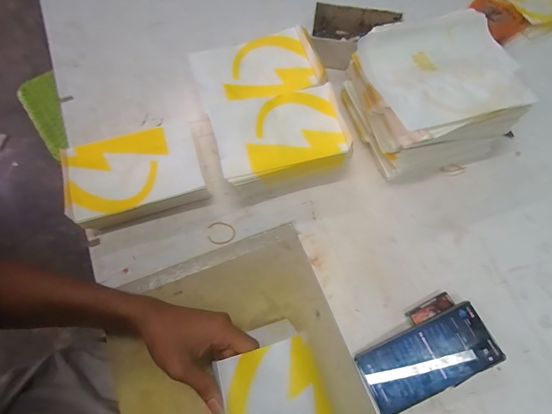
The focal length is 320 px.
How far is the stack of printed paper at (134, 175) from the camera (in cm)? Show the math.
Edges: (64, 194), (197, 157)
Actual size ≈ 20.4 cm
Size in the image = sqrt((197 - 64)^2 + (194 - 157)^2) = 138 px
Distance from the camera = focal length * actual size / size in the image = 320 * 20.4 / 138 = 47.3 cm
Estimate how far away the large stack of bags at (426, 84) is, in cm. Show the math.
Edges: (356, 131), (510, 54)
Actual size ≈ 26.7 cm
Size in the image = sqrt((510 - 356)^2 + (131 - 54)^2) = 172 px
Distance from the camera = focal length * actual size / size in the image = 320 * 26.7 / 172 = 49.7 cm
